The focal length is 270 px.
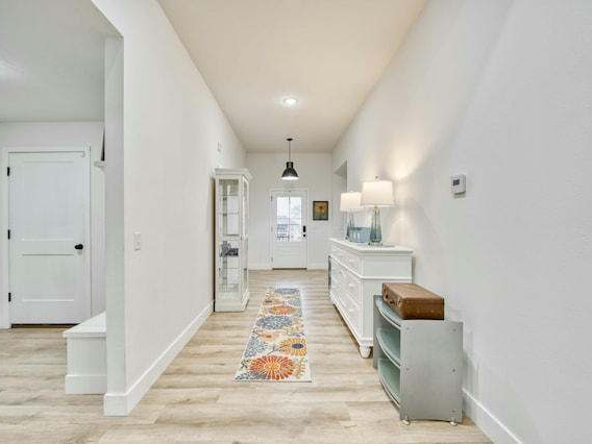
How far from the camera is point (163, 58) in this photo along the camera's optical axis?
2.22 m

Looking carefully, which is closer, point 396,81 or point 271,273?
point 396,81

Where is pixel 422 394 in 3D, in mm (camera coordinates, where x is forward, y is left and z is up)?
(1651, -757, -1034)

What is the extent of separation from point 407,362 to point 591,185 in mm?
1229

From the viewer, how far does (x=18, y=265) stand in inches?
127

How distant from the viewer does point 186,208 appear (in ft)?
9.15

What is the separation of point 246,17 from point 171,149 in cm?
129

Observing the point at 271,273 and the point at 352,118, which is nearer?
the point at 352,118

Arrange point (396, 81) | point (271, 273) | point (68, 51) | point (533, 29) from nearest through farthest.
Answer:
point (533, 29) < point (68, 51) < point (396, 81) < point (271, 273)

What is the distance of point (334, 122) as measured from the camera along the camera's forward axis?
4831mm

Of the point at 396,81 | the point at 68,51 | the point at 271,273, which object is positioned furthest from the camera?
the point at 271,273

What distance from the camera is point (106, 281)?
67.1 inches

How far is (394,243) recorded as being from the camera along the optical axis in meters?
2.86

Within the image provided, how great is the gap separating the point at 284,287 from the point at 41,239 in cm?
354

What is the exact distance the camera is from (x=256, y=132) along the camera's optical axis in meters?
5.36

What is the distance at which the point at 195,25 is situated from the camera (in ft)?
7.80

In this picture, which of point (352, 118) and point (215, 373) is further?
point (352, 118)

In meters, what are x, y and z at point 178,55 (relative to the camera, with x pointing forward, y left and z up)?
(2.55, 1.11, 1.57)

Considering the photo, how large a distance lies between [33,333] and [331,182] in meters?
5.99

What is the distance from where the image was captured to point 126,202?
172 centimetres

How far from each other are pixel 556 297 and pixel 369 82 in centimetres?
308

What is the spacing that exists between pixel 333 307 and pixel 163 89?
3.28m

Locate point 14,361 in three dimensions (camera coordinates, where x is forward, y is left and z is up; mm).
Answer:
(2379, 2512, -1239)
